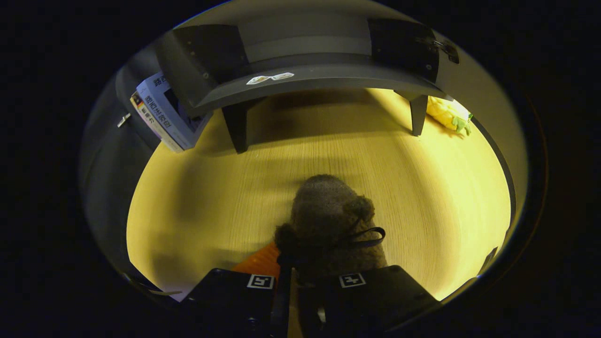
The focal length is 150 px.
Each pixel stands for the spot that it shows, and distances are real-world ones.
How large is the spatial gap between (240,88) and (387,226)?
26.1cm

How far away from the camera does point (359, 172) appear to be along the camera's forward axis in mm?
202

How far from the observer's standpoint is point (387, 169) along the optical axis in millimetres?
199

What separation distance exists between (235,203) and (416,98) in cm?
33.1

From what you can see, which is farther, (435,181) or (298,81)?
(435,181)

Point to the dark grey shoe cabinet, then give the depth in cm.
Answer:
(300,70), 16.7 cm

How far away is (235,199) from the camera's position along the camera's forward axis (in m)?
0.204

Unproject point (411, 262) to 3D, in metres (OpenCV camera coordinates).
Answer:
(0.127, 0.118, 0.118)

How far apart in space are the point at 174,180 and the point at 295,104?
0.343 meters

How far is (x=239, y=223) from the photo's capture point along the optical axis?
180mm

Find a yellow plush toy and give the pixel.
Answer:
(448, 114)

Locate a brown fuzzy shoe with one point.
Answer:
(328, 216)

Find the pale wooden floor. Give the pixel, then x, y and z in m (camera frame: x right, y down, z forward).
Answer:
(422,187), at (0.171, 0.020, 0.173)

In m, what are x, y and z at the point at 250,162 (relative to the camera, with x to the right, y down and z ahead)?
(-0.089, -0.025, 0.244)

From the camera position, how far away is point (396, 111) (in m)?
0.280

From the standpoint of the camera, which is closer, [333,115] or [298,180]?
[298,180]

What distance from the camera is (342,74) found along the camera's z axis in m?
0.140

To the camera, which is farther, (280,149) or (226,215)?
(280,149)

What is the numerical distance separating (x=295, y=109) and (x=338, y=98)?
113mm

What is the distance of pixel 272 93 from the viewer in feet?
0.478

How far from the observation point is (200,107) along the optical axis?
144 mm
